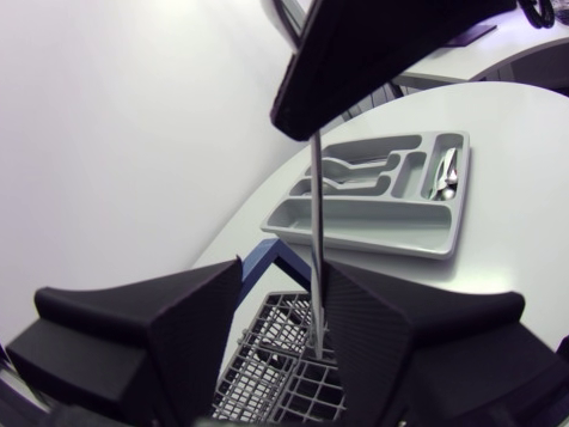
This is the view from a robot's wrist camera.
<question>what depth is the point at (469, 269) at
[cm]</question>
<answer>27.9 cm</answer>
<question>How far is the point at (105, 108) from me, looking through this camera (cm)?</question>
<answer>54.6 cm</answer>
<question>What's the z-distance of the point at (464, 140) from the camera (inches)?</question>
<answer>15.8 in</answer>
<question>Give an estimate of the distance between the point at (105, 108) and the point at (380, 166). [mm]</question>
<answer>677 mm</answer>
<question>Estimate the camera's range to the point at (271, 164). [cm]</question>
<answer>93.1 cm</answer>
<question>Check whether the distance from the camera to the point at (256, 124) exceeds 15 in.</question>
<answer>Yes</answer>
